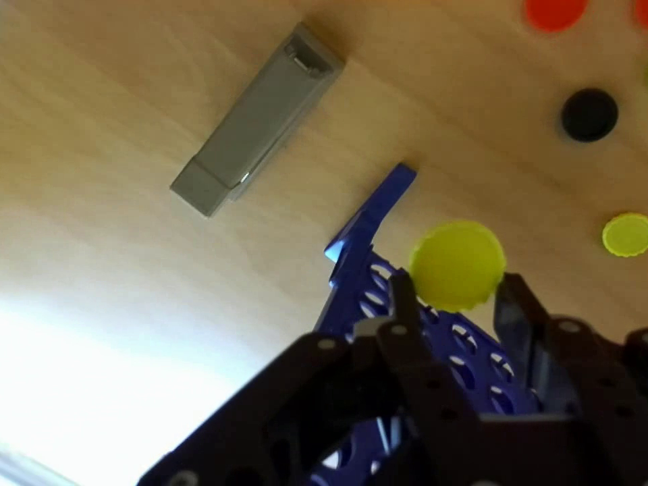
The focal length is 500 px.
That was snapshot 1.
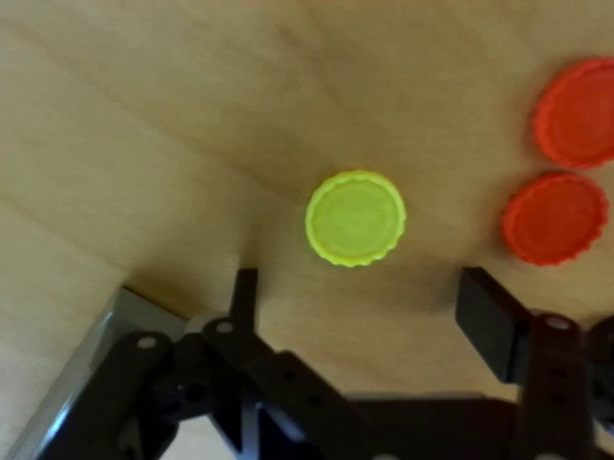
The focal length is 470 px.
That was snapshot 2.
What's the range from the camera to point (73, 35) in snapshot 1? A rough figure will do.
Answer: Roughly 38 centimeters.
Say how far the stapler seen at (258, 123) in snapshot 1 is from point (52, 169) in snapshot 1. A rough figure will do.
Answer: Roughly 23 centimeters.
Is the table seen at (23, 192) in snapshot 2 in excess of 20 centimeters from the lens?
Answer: No.
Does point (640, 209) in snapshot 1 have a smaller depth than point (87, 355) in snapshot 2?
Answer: No.
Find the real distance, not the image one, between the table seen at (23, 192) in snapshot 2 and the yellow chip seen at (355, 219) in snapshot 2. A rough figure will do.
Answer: Roughly 11 centimeters.
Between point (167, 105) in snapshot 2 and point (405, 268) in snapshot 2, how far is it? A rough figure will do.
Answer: Roughly 10 centimeters.
